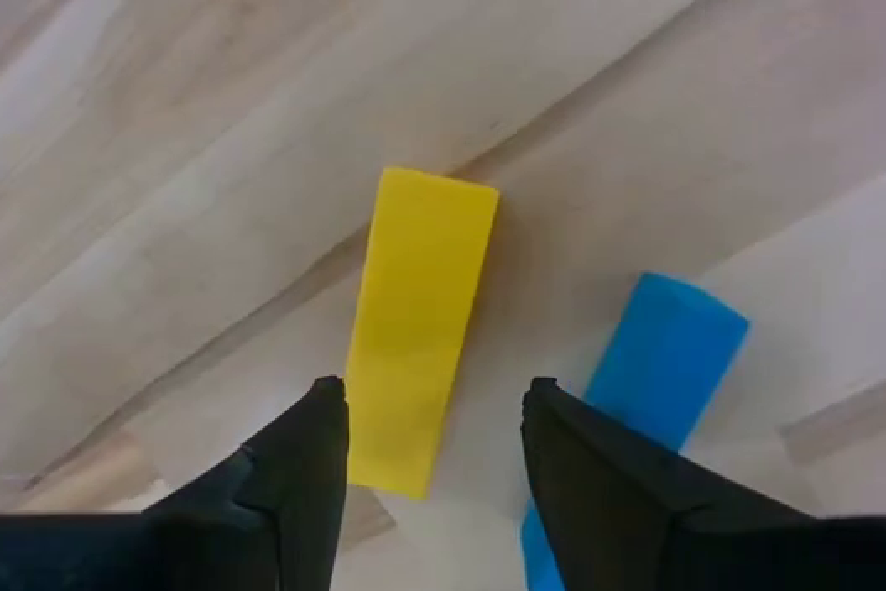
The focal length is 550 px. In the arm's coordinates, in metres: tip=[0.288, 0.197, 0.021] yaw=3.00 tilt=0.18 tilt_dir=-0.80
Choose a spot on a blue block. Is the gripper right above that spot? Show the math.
Blue block: pixel (678, 336)
Spot straight below the gripper: (440, 383)
Error right in the image ~ 0.046 m
Error up in the image ~ 0.015 m
Image right, in the arm's axes = (cos(yaw), sin(yaw)) = (cos(3.00), sin(3.00)) = (-0.990, 0.141)
Image up, in the arm's axes = (-sin(yaw), cos(yaw)) = (-0.141, -0.990)
Move = error right * image right + error up * image up = 0.046 * (-0.990, 0.141) + 0.015 * (-0.141, -0.990) = (-0.048, -0.008) m
Target = tip + move = (0.288, 0.197) + (-0.048, -0.008) = (0.240, 0.189) m
Distance to move = sqrt((-0.048)**2 + (-0.008)**2) = 0.049 m
Lined up (within 0.02 m)? 0.049 >= 0.02, so no
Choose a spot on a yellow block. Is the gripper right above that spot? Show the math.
Yellow block: pixel (433, 219)
Spot straight below the gripper: (440, 383)
Error right in the image ~ -0.001 m
Error up in the image ~ 0.036 m
Image right, in the arm's axes = (cos(yaw), sin(yaw)) = (cos(3.00), sin(3.00)) = (-0.990, 0.141)
Image up, in the arm's axes = (-sin(yaw), cos(yaw)) = (-0.141, -0.990)
Move = error right * image right + error up * image up = -0.001 * (-0.990, 0.141) + 0.036 * (-0.141, -0.990) = (-0.004, -0.036) m
Target = tip + move = (0.288, 0.197) + (-0.004, -0.036) = (0.284, 0.161) m
Distance to move = sqrt((-0.004)**2 + (-0.036)**2) = 0.036 m
Lined up (within 0.02 m)? 0.036 >= 0.02, so no
